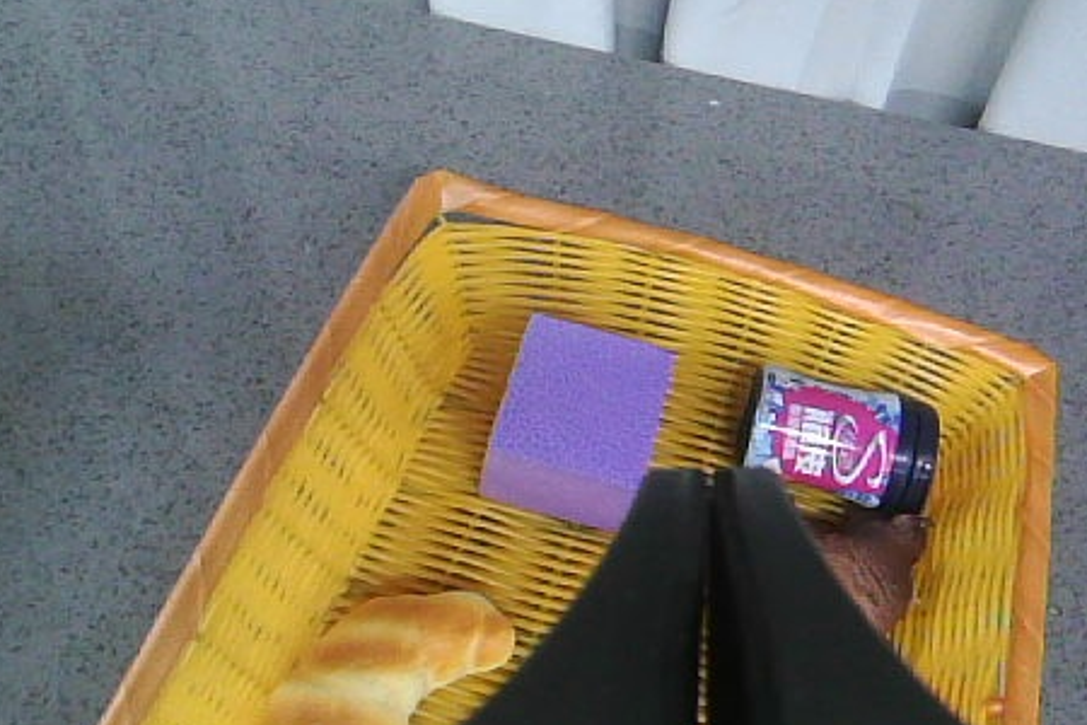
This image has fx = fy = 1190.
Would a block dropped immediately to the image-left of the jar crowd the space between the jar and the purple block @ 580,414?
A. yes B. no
A. yes
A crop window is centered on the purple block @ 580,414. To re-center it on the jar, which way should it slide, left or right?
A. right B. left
A. right
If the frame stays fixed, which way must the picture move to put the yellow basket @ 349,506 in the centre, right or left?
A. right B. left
A. right
